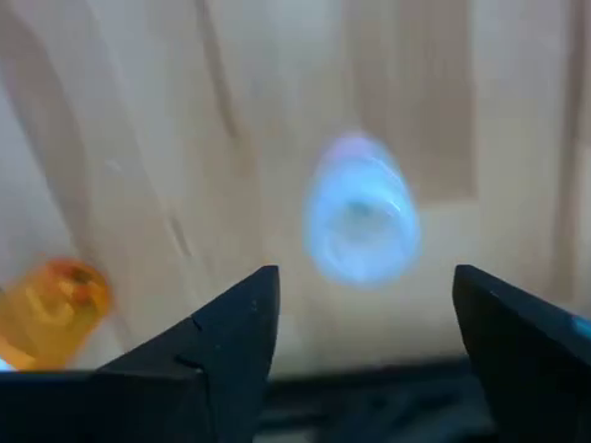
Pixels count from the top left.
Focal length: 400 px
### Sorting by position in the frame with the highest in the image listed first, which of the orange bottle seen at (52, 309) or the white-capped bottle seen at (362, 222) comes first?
the white-capped bottle

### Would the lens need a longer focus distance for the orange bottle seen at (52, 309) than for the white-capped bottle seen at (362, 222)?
yes

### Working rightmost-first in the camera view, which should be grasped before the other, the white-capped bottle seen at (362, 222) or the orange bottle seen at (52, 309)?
the white-capped bottle

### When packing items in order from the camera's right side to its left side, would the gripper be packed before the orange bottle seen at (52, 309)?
yes

